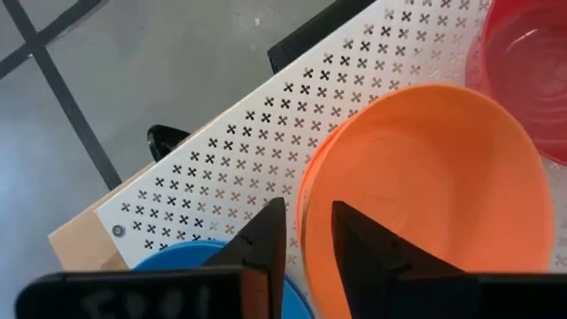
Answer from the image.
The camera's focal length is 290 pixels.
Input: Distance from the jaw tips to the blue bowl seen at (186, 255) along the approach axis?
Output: 0.027m
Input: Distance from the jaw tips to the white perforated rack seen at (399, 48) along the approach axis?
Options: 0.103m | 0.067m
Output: 0.103m
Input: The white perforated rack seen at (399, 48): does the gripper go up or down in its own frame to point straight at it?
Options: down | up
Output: up
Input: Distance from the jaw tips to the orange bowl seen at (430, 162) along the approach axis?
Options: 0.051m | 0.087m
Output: 0.051m
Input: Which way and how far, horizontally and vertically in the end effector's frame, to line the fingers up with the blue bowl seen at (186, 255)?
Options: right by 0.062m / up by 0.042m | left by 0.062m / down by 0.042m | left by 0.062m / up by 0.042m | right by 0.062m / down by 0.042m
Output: left by 0.062m / down by 0.042m
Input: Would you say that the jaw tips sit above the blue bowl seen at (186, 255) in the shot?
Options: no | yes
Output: yes
